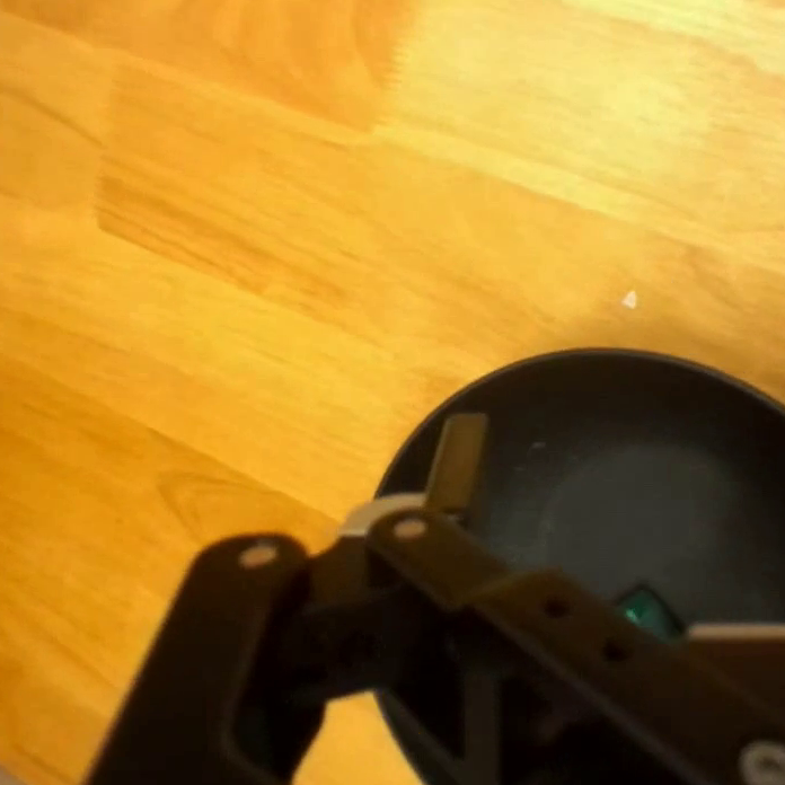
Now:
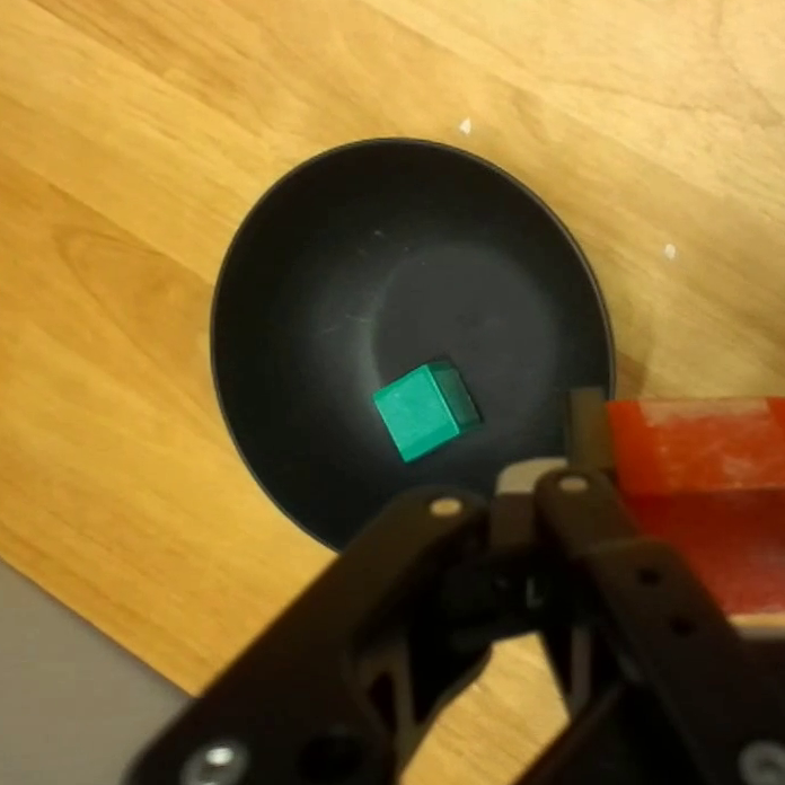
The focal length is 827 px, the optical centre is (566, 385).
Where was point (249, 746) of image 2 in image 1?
on the gripper
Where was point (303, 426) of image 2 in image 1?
hidden
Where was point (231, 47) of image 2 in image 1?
[335, 250]
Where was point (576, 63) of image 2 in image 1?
[765, 204]
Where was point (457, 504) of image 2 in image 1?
on the gripper
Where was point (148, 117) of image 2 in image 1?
[249, 341]
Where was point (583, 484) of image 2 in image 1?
on the gripper
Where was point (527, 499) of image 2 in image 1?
on the gripper
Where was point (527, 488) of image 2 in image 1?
on the gripper
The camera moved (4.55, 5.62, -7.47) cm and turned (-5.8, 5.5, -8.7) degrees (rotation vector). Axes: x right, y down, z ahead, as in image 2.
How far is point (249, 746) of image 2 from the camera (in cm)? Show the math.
In image 1: it moves with the camera, so can't triangulate
Estimated depth ≈ 7.7 cm
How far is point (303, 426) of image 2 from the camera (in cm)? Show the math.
In image 1: hidden, so can't triangulate
Estimated depth ≈ 37.3 cm
